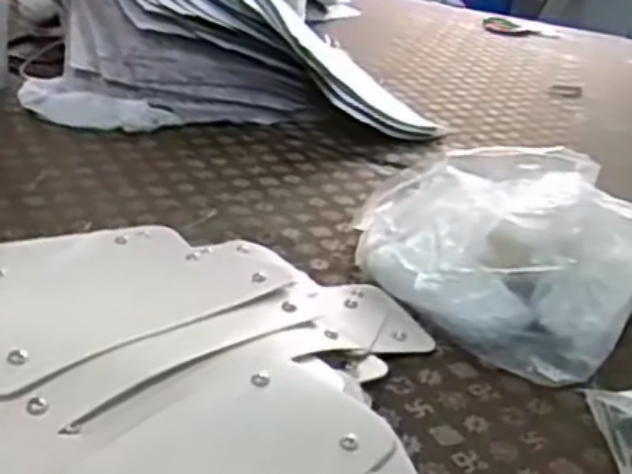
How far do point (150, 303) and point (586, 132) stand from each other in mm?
918

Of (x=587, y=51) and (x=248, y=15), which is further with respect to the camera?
(x=587, y=51)

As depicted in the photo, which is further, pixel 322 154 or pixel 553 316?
pixel 322 154

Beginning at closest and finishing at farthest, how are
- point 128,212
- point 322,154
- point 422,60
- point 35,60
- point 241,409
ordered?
point 241,409 → point 128,212 → point 322,154 → point 35,60 → point 422,60

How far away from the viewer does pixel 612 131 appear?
1.377 metres

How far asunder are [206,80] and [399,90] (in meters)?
0.379

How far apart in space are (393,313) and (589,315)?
0.575 ft

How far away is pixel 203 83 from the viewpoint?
1.161 m

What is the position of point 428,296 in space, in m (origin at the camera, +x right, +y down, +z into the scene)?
(0.103, 0.054, 0.795)

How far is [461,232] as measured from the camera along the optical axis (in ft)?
2.711

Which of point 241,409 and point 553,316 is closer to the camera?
point 241,409

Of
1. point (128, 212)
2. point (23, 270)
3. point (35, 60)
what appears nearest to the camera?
point (23, 270)

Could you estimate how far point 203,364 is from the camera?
23.25 inches

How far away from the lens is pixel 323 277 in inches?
33.49

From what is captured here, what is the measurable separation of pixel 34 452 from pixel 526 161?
556 mm

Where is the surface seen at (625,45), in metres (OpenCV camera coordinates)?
(0.660, -0.408, 1.845)

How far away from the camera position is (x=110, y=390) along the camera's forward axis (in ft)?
1.828

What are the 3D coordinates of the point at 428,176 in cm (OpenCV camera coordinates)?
(10.9, -5.9, 84.2)

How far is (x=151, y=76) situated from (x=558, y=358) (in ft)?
2.124

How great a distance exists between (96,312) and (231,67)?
61.4cm

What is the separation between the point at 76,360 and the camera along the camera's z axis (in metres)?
0.565

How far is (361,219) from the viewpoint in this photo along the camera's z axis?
0.882 metres

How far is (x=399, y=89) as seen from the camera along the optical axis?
1421 millimetres
